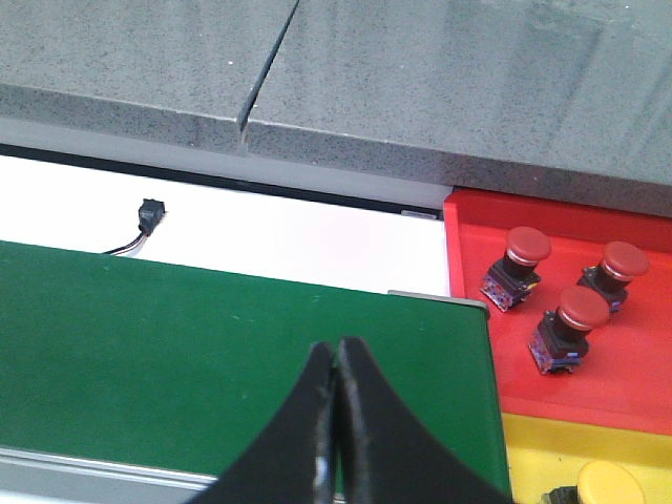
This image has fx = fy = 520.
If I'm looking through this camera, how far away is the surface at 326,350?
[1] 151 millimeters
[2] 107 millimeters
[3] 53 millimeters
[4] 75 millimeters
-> 2
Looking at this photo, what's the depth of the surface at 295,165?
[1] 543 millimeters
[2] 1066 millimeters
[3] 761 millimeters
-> 1
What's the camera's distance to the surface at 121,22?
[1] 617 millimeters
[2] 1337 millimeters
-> 1
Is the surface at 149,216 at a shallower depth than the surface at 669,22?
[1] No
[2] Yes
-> 2
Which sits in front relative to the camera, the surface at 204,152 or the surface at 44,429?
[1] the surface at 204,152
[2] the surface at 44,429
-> 2
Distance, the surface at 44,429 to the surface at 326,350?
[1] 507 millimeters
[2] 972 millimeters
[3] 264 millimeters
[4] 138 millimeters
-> 3
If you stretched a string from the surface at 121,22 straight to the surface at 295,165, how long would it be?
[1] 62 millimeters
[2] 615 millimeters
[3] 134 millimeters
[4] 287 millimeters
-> 4
